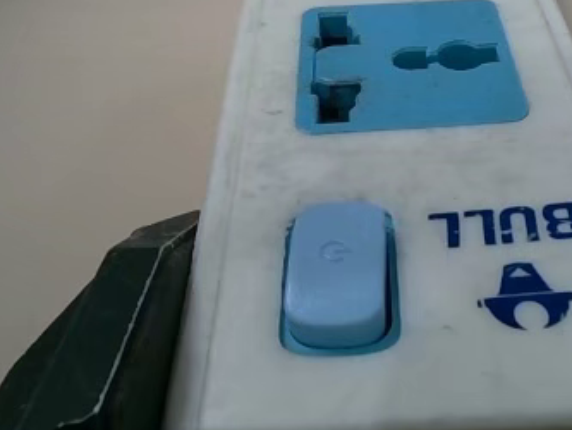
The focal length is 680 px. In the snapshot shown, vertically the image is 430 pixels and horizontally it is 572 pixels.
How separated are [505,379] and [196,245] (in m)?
0.036

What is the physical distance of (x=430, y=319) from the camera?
6.7cm

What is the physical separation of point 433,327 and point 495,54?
4.7cm

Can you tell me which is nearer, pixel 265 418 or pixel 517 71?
pixel 265 418

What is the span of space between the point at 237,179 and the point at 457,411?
38 mm

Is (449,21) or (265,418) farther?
(449,21)

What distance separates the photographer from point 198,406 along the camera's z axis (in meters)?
0.065

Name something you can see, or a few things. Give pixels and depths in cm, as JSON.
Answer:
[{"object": "blue printed logo", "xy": [523, 288], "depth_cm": 6.7}]

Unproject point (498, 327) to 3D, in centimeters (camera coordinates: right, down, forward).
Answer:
(2.1, 1.1, 6.5)

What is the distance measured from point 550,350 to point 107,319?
0.139 feet

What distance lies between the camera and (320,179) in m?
0.081

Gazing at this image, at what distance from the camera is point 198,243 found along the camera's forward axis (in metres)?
0.078

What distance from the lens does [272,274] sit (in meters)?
0.073

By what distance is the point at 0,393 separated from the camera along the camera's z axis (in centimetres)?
6.4

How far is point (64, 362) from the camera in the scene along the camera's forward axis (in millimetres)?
64

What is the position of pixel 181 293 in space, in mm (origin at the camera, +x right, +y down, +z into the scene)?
(-11, 8, 75)

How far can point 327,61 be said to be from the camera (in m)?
0.097
